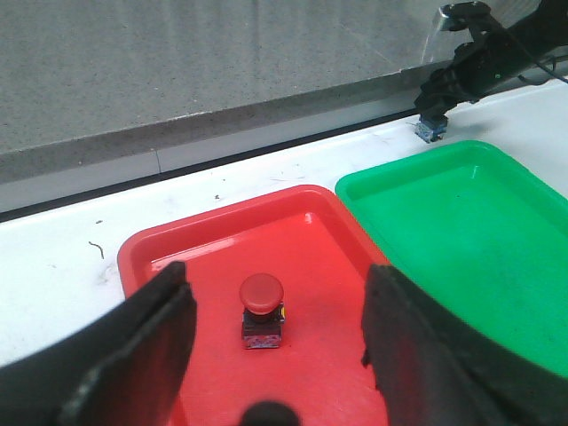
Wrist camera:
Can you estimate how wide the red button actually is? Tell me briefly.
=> 4 centimeters
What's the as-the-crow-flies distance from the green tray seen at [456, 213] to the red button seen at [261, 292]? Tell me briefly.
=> Roughly 31 centimeters.
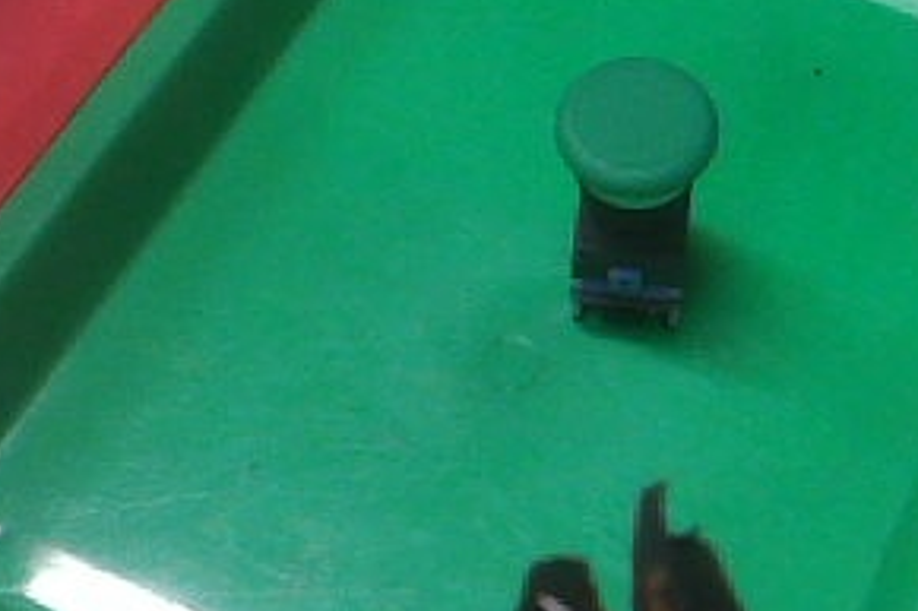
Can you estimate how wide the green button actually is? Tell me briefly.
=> 4 centimeters
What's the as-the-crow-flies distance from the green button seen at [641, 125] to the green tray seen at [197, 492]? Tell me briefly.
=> Roughly 15 centimeters.
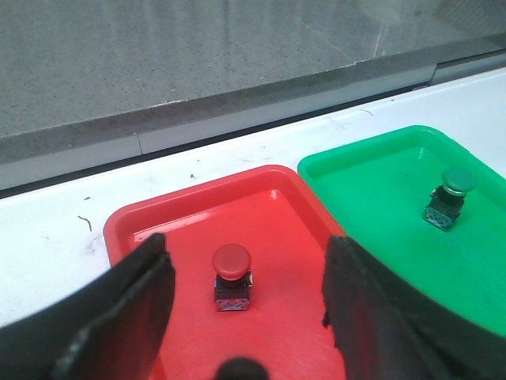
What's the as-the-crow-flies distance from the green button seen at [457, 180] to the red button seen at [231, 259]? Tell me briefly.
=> Roughly 30 centimeters.
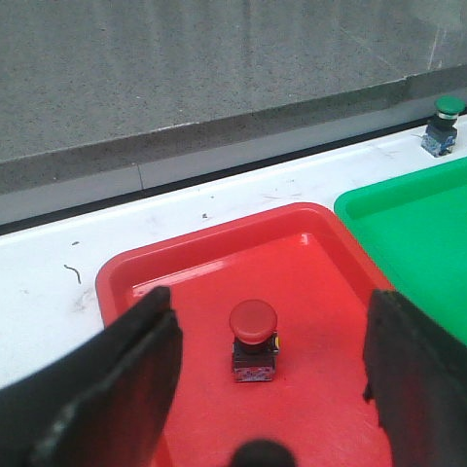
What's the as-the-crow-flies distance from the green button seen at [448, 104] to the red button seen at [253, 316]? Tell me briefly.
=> Roughly 43 centimeters.
